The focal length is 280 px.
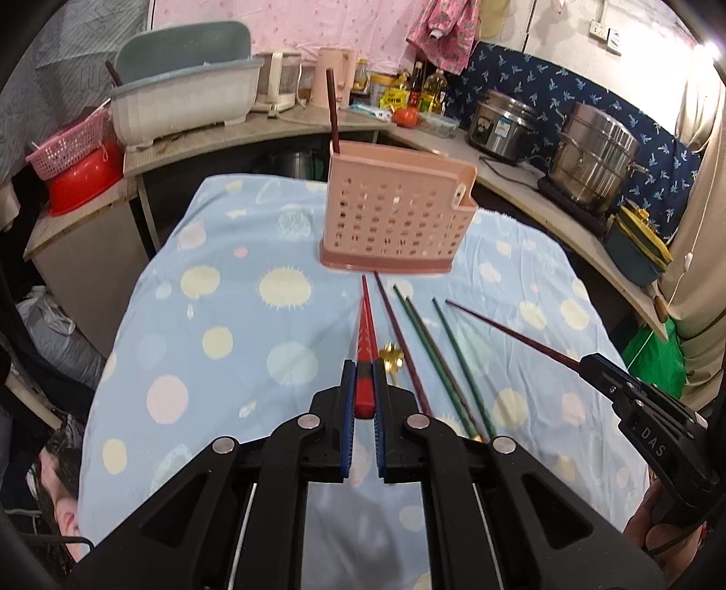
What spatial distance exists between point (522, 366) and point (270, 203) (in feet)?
1.431

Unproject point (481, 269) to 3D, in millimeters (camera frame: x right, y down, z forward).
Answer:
(183, -39, 408)

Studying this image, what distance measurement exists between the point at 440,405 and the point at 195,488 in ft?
0.795

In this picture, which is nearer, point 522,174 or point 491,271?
point 491,271

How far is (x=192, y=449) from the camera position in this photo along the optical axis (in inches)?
6.82

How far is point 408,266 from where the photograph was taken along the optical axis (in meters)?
0.366

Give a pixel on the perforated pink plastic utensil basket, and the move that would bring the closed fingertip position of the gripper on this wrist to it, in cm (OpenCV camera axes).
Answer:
(396,218), offset (3.7, -12.1, 17.8)

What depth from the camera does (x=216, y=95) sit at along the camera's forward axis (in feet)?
1.545

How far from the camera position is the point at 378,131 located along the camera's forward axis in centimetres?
83.7

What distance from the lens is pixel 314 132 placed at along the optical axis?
63.7cm

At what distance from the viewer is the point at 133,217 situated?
474 mm

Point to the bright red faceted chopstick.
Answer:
[364,345]

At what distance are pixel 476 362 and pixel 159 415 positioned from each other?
32.9 centimetres

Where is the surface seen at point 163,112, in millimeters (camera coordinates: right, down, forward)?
(-457, -415, 407)

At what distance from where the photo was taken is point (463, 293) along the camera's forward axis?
1.176 ft

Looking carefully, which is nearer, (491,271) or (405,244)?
(405,244)

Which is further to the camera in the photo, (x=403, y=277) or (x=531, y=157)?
(x=531, y=157)

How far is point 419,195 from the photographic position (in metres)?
0.287

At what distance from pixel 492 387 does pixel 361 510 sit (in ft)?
0.609
